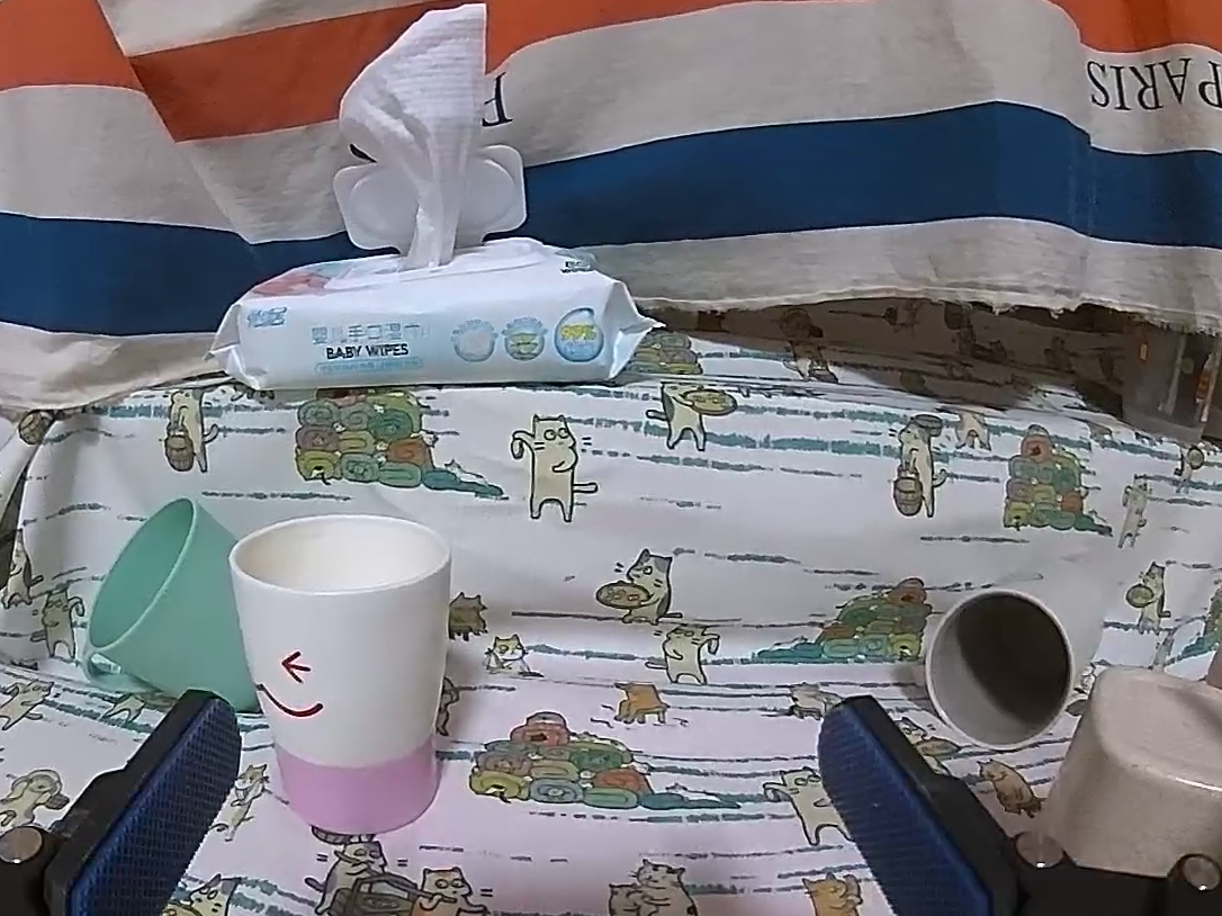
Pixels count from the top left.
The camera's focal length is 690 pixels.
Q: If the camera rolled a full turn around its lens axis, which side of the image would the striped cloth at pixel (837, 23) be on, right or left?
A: right
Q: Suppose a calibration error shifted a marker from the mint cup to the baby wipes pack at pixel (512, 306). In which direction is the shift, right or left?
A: right
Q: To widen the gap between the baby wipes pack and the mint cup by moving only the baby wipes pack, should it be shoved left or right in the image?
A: right
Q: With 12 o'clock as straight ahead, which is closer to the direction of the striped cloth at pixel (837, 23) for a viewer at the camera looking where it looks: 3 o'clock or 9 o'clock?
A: 3 o'clock
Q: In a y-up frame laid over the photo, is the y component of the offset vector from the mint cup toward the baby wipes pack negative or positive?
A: positive
